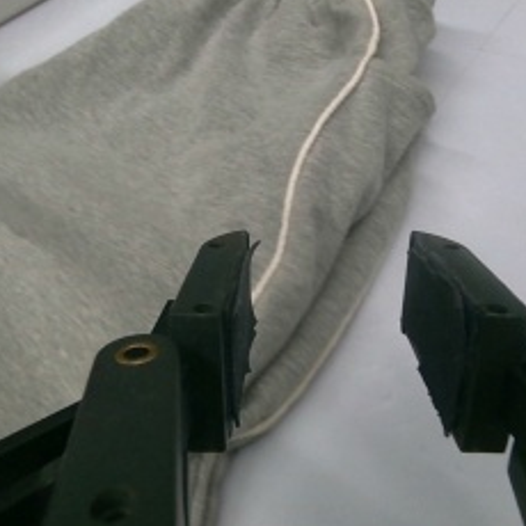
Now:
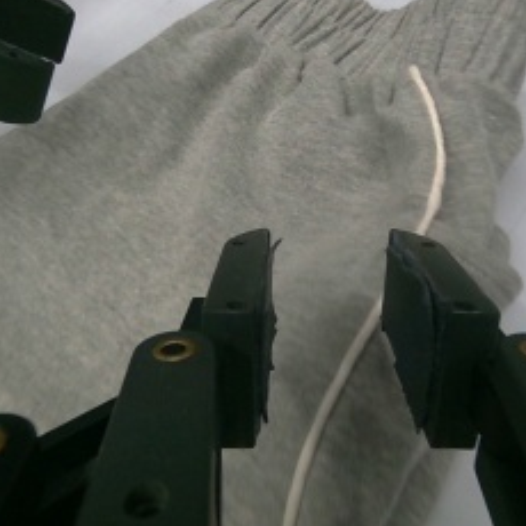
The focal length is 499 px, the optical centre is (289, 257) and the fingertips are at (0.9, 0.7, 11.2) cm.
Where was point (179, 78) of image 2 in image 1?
[188, 10]
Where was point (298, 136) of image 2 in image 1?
[277, 39]
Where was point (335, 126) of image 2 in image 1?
[304, 27]
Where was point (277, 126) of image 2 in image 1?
[262, 36]
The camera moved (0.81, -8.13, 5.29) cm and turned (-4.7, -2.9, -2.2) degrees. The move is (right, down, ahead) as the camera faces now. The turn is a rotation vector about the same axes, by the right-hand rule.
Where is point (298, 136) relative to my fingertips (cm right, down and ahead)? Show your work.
Match in image 1: (277, 39)
Lens distortion: small
Without the rotation = (277, 39) rotated by (4.7, 2.9, 2.2) degrees = (312, -12)
Parallax in y = -12 - 136 = -148 px
Pixels from centre = -12 - 257 = -269 px
Depth = (focal length * move down - pixels from centre * move ahead) / parallax = (499 * (-8.13) - (-269) * 5.29) / (-148) = (-4056.87 - (-1423.01)) / (-148) = -2633.86 / (-148) = 17.8 cm
Right of the camera = (x - centre x) * depth / focal length = (298 - 289) * 17.8 / 499 = 0.3 cm
Down from the camera = (y - centre y) * depth / focal length = (136 - 257) * 17.8 / 499 = -4.3 cm
Offset = (right, down, depth) - fingertips = (0.3, -4.3, 17.8) - (0.9, 0.7, 11.2) = (-0.6, -5.0, 6.6) cm
Between the fingers? no
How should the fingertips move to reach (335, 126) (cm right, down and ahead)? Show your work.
Match in image 1: (304, 27)
Lens distortion: small
Without the rotation = (304, 27) rotated by (4.7, 2.9, 2.2) degrees = (341, -24)
Parallax in y = -24 - 126 = -150 px
Pixels from centre = -24 - 257 = -281 px
Depth = (focal length * move down - pixels from centre * move ahead) / parallax = (499 * (-8.13) - (-281) * 5.29) / (-150) = (-4056.87 - (-1486.49)) / (-150) = -2570.38 / (-150) = 17.1 cm
Right of the camera = (x - centre x) * depth / focal length = (335 - 289) * 17.1 / 499 = 1.6 cm
Down from the camera = (y - centre y) * depth / focal length = (126 - 257) * 17.1 / 499 = -4.5 cm
Offset = (right, down, depth) - fingertips = (1.6, -4.5, 17.1) - (0.9, 0.7, 11.2) = (0.7, -5.2, 5.9) cm
Between the fingers? no
